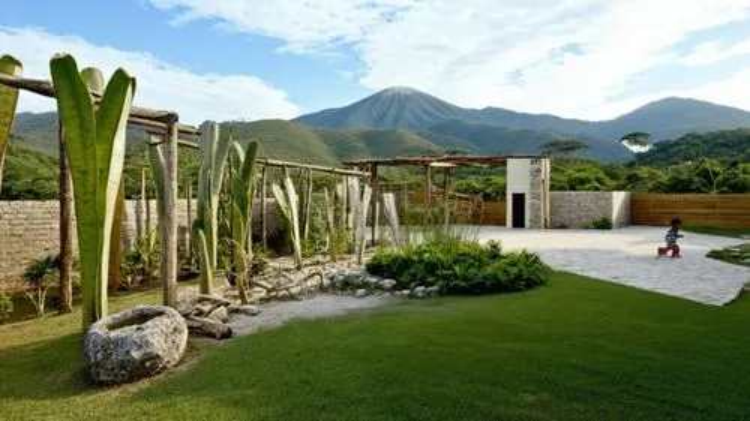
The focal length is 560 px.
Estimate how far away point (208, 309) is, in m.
4.516
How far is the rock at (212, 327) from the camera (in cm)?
415.6
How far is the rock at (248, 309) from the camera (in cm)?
507.8
